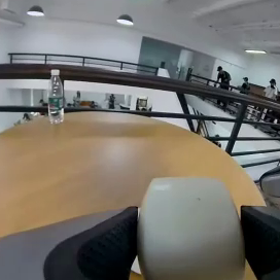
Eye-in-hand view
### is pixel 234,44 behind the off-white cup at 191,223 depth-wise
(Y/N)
Y

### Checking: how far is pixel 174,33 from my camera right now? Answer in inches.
About 208.3 inches

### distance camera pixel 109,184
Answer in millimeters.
About 412 millimeters

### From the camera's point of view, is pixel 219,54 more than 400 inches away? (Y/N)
N

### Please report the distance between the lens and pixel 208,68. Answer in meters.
About 5.956 meters

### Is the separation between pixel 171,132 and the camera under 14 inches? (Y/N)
N

